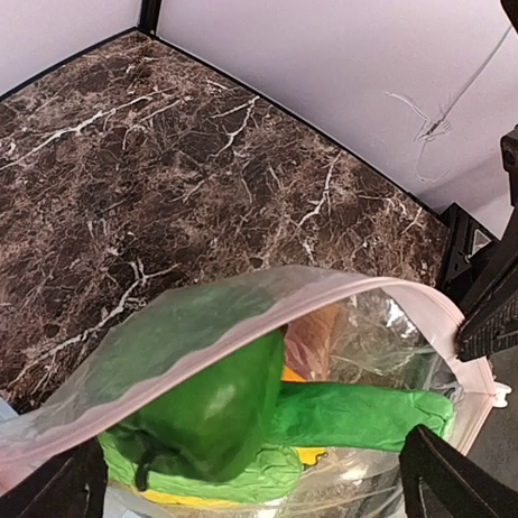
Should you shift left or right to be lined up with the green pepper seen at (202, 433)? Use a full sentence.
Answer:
Relative to the end effector, the green pepper seen at (202, 433) falls on the left.
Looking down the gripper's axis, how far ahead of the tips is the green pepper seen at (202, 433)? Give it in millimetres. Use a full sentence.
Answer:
Along where the gripper points, the separation between its tips and the green pepper seen at (202, 433) is 19mm.
